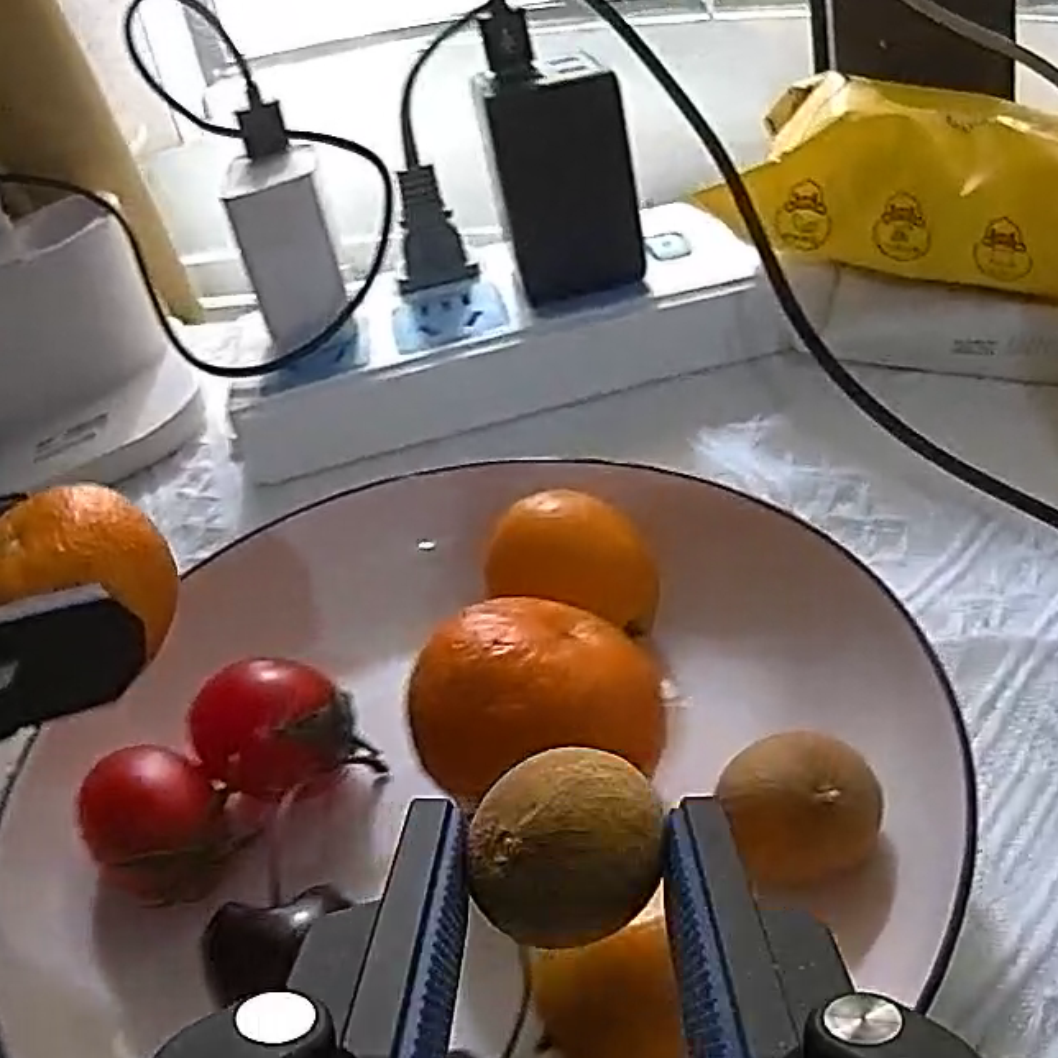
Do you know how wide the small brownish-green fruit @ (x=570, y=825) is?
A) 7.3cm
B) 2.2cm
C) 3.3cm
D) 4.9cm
B

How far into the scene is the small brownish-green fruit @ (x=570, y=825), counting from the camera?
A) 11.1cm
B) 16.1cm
A

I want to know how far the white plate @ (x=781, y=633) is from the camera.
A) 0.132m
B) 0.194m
B

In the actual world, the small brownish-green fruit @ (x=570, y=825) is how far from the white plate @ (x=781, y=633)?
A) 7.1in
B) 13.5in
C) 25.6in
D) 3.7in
D

